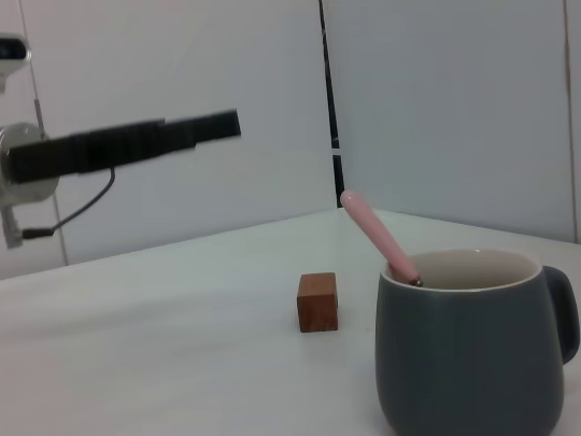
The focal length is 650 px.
What's the distance between the surface at (45, 61) and the surface at (404, 16), in mm? Answer: 440 mm
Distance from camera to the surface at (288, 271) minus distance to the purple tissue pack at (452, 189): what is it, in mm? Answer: no purple tissue pack visible
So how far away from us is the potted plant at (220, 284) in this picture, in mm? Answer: no potted plant in view
Find the real distance, not the image one, between the surface at (456, 154) and the spoon handle at (376, 231). Give it in mm. Answer: 474 mm
How far is the surface at (166, 408) away from the surface at (308, 167), in mm? Answer: 595 mm
Where in the image do you see the cup, and how far from the camera (in mm)? Answer: (467, 363), 301 mm
